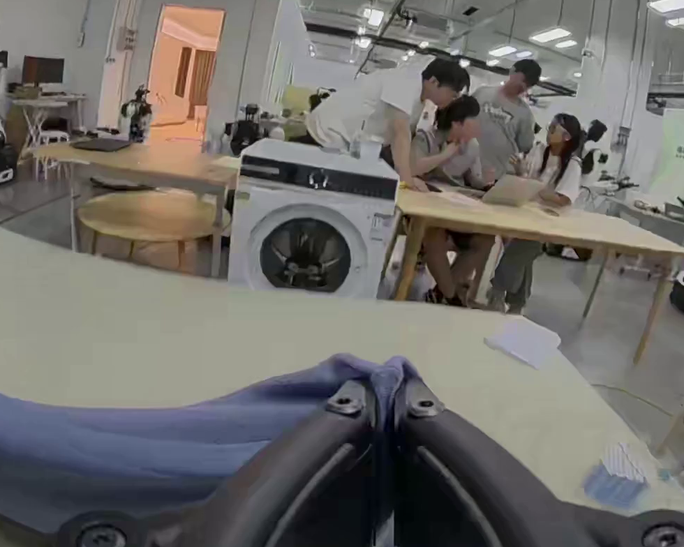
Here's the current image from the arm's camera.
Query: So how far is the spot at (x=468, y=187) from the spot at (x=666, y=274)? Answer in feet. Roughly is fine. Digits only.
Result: 4
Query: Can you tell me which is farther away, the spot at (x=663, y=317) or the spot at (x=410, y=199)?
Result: spot at (x=663, y=317)
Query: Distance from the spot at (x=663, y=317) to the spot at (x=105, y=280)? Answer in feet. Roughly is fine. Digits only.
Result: 12
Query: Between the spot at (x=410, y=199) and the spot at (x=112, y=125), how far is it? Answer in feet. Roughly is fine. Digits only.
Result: 19
